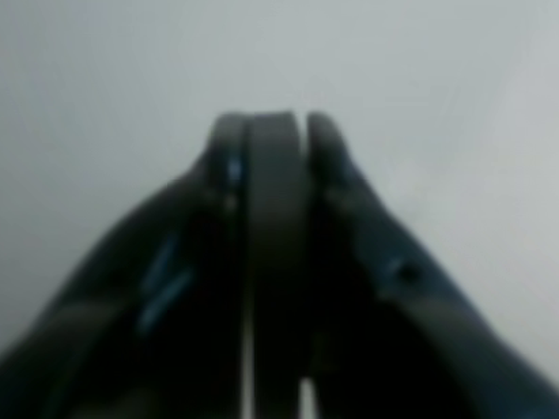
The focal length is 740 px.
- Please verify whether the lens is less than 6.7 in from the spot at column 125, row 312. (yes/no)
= yes
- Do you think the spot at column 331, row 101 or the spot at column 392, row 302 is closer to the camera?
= spot at column 392, row 302
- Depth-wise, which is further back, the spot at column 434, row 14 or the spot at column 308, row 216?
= spot at column 434, row 14
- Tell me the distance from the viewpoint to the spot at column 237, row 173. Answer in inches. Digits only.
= 4
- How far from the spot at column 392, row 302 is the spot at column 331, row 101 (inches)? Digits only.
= 7
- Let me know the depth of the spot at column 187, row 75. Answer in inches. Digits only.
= 10
